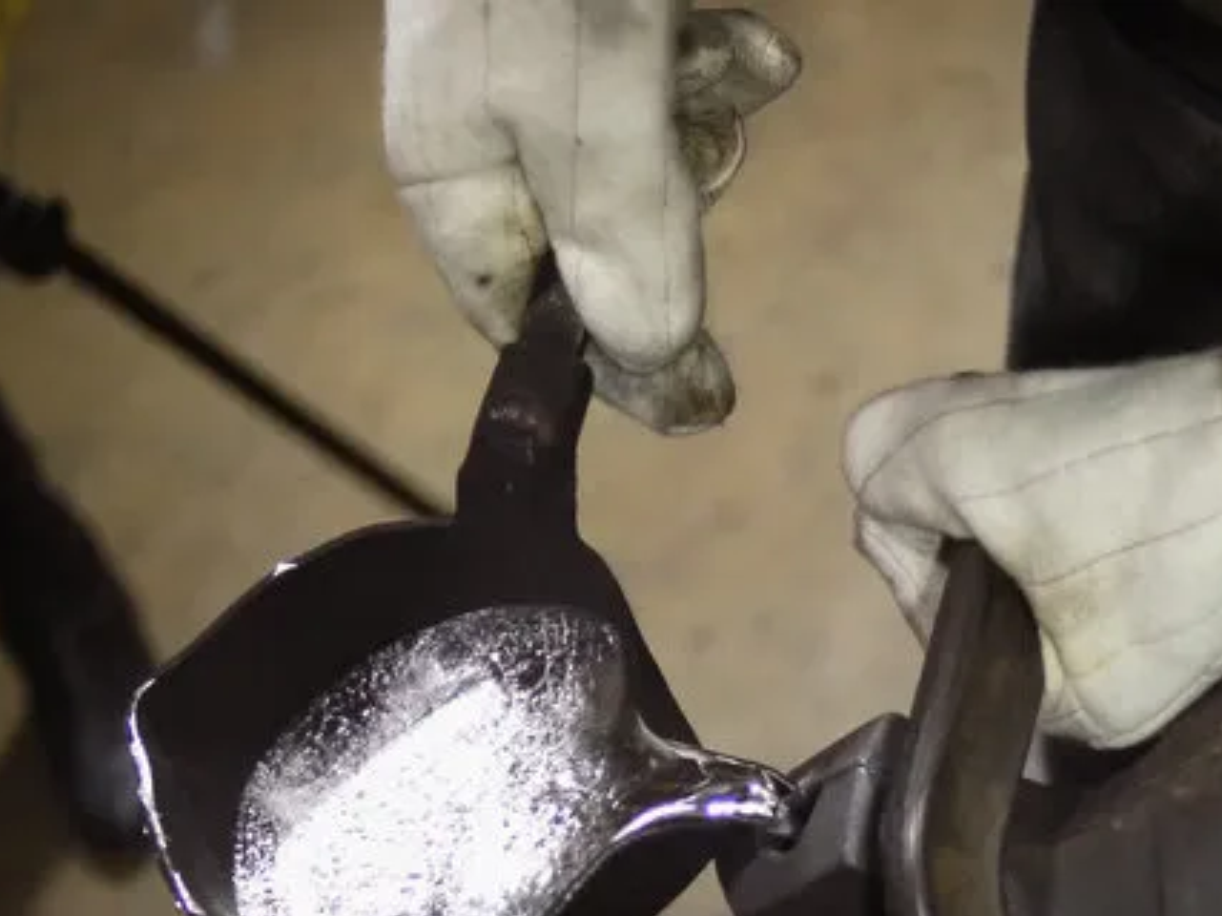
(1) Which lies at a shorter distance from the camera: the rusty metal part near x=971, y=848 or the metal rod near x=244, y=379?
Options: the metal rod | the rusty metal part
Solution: the rusty metal part
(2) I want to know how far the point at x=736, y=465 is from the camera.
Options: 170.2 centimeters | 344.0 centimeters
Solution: 170.2 centimeters
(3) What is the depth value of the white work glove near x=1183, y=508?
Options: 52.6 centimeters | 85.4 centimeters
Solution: 85.4 centimeters
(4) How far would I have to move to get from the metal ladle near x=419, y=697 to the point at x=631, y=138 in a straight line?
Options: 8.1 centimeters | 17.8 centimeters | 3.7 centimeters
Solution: 17.8 centimeters
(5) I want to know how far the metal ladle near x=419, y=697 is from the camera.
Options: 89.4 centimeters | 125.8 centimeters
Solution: 89.4 centimeters
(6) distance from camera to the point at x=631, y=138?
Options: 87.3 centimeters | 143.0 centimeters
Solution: 87.3 centimeters
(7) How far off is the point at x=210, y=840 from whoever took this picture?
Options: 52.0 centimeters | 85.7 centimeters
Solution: 85.7 centimeters
